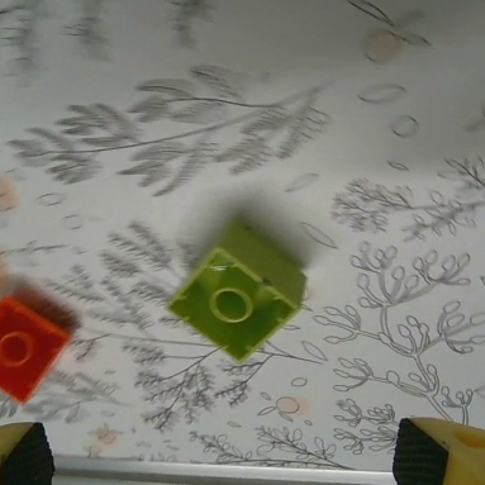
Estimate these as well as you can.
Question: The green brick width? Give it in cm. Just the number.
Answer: 3.1

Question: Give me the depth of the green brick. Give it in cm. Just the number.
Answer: 15.2

